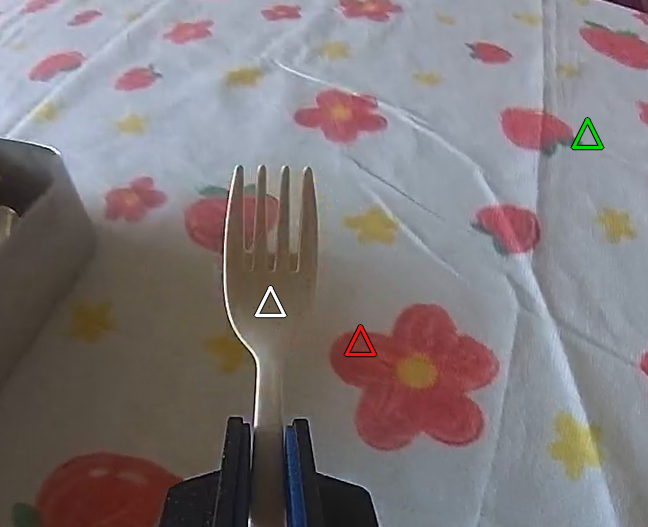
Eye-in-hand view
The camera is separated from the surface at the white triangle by 146 mm.
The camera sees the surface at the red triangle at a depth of 236 mm.
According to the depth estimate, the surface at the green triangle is 332 mm from the camera.
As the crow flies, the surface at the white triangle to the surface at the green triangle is 282 mm.
